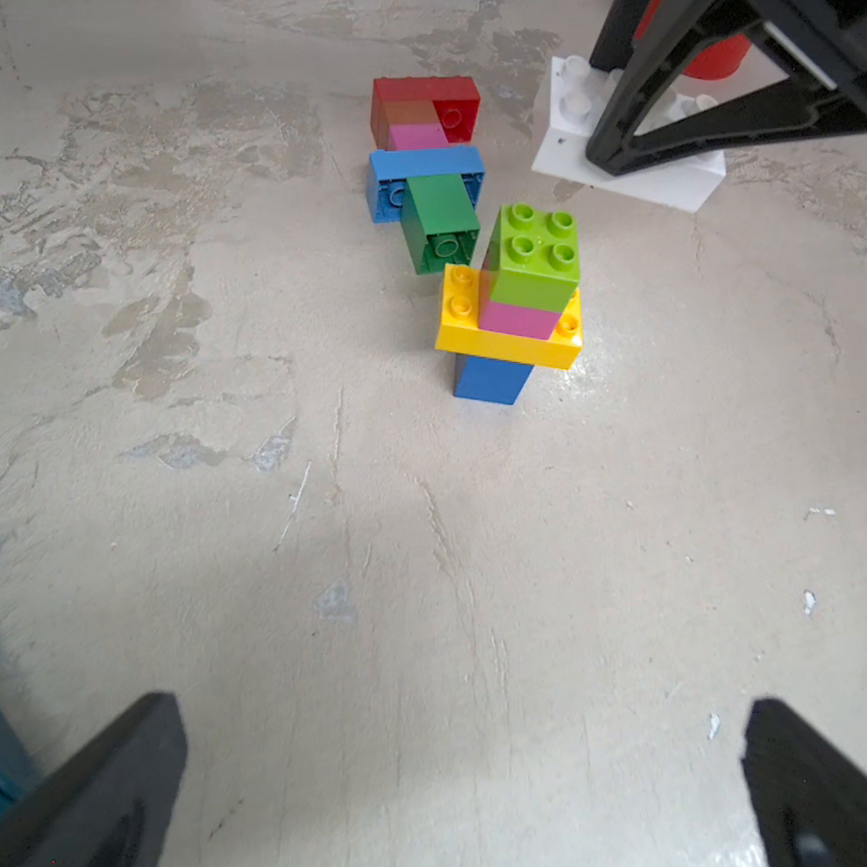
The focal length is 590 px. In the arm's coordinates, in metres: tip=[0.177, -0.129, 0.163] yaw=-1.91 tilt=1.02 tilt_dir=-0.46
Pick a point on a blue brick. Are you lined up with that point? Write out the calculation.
Blue brick: at (488, 380)
Where the gripper would land if it went straight down: (392, 750)
Offset right in the picture: about 0.034 m
Offset up in the picture: about 0.146 m
Picture right, in the arm's axes = (cos(yaw), sin(yaw)) = (cos(-1.91), sin(-1.91)) = (-0.333, -0.943)
Picture up, in the arm's axes = (-sin(yaw), cos(yaw)) = (0.943, -0.333)
Move = offset right * picture right + offset up * picture up = 0.034 * (-0.333, -0.943) + 0.146 * (0.943, -0.333) = (0.126, -0.081) m
Target = tip + move = (0.177, -0.129) + (0.126, -0.081) = (0.303, -0.210) m
Length of the move = sqrt(0.126^2 + (-0.081)^2) = 0.150 m
Lined up (within 0.02 m)? 0.150 >= 0.02, so no
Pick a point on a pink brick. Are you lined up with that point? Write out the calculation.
Pink brick: at (412, 136)
Where the gripper would land if it went straight down: (392, 750)
Offset right in the picture: about -0.012 m, after correcting for the viewing angle (in raw pixels, the point is right of the landing spot)
Offset up in the picture: about 0.283 m
Picture right, in the arm's axes = (cos(yaw), sin(yaw)) = (cos(-1.91), sin(-1.91)) = (-0.333, -0.943)
Picture up, in the arm's axes = (-sin(yaw), cos(yaw)) = (0.943, -0.333)
Move = offset right * picture right + offset up * picture up = -0.012 * (-0.333, -0.943) + 0.283 * (0.943, -0.333) = (0.271, -0.083) m
Target = tip + move = (0.177, -0.129) + (0.271, -0.083) = (0.448, -0.212) m
Length of the move = sqrt(0.271^2 + (-0.083)^2) = 0.283 m
Lined up (within 0.02 m)? 0.283 >= 0.02, so no
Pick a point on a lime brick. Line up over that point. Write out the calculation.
Lime brick: at (529, 257)
Where the gripper would land if it went straight down: (392, 750)
Offset right in the picture: about 0.033 m
Offset up in the picture: about 0.148 m
Picture right, in the arm's axes = (cos(yaw), sin(yaw)) = (cos(-1.91), sin(-1.91)) = (-0.333, -0.943)
Picture up, in the arm's axes = (-sin(yaw), cos(yaw)) = (0.943, -0.333)
Move = offset right * picture right + offset up * picture up = 0.033 * (-0.333, -0.943) + 0.148 * (0.943, -0.333) = (0.129, -0.080) m
Target = tip + move = (0.177, -0.129) + (0.129, -0.080) = (0.306, -0.209) m
Length of the move = sqrt(0.129^2 + (-0.080)^2) = 0.152 m
Lined up to begin with (within 0.02 m)? 0.152 >= 0.02, so no
